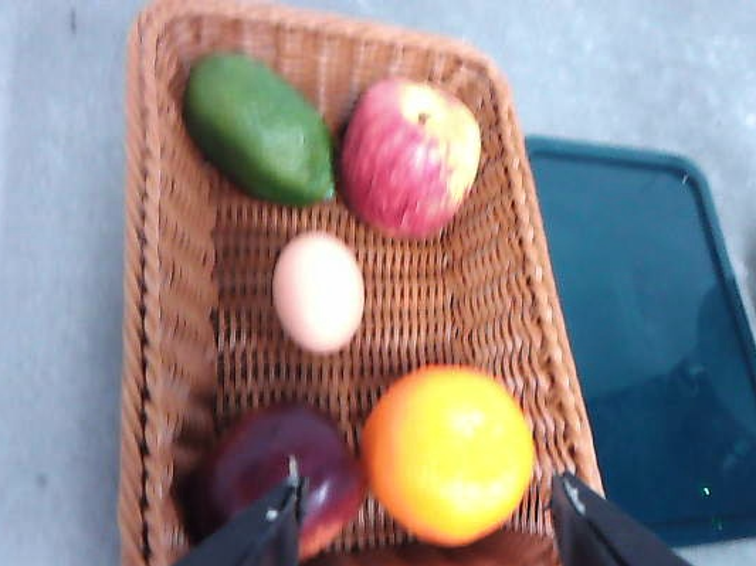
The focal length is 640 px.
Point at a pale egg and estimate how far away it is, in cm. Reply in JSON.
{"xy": [318, 290], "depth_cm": 29.8}
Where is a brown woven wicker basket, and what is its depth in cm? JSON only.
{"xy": [522, 326], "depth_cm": 32.9}
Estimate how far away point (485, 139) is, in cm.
36.7
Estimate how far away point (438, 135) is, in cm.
31.3
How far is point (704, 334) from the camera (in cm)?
43.7
